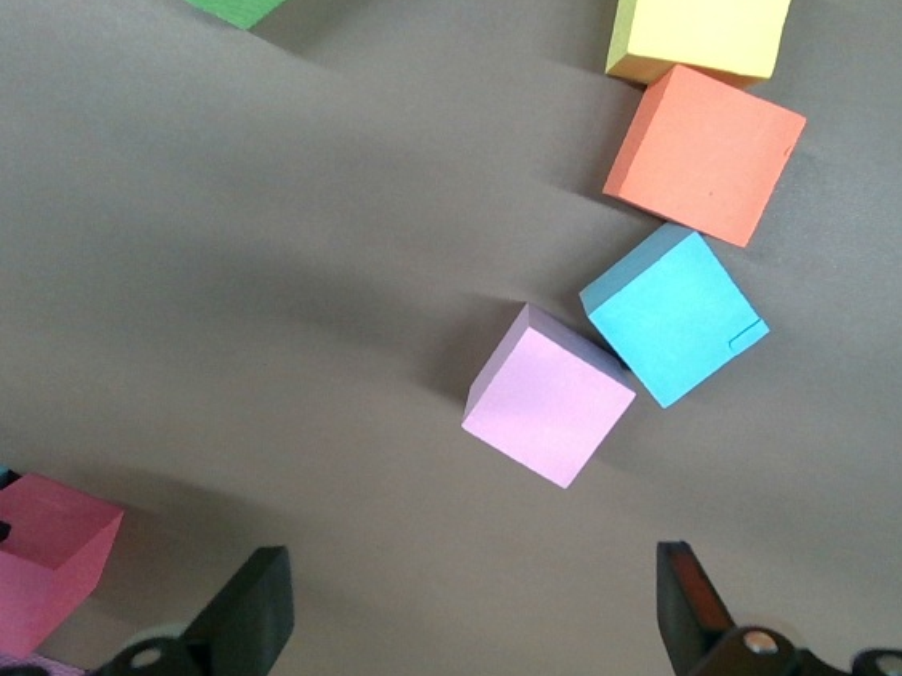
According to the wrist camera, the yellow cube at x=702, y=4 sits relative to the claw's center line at 180 millimeters up.
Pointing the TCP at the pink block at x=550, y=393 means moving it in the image up.
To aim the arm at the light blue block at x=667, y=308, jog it 81 millimeters right and 55 millimeters up.
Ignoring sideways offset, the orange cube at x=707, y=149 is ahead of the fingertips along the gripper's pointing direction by 115 millimeters.
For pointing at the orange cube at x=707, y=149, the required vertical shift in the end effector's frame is up.
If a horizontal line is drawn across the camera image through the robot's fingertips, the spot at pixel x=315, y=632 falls below it.
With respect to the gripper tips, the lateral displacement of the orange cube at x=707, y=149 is 94 millimeters right.
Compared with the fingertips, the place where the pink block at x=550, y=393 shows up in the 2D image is higher.
